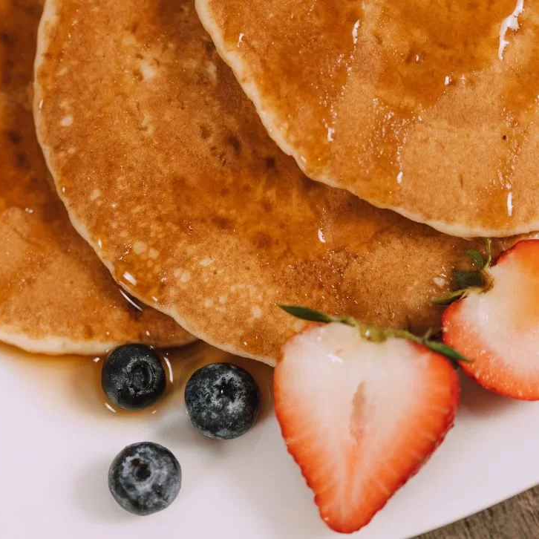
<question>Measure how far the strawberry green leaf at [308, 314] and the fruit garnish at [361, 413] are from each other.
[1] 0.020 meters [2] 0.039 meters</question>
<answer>1</answer>
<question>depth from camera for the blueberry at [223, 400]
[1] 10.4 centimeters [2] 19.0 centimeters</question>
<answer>2</answer>
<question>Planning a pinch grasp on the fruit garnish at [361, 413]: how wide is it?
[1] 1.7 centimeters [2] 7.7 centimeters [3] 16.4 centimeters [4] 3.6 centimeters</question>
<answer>4</answer>
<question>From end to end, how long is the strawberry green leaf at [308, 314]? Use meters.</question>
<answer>0.011 meters.</answer>
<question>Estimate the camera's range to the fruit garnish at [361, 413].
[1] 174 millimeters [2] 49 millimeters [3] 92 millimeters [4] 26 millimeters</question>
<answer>1</answer>
